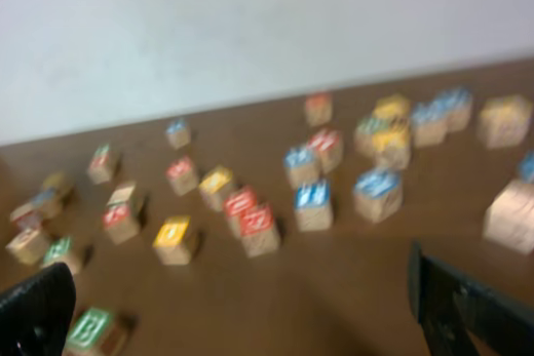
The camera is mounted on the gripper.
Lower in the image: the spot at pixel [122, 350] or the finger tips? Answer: the spot at pixel [122, 350]
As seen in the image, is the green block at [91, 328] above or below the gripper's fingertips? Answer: below
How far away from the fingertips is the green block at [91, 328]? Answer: 9.1 inches
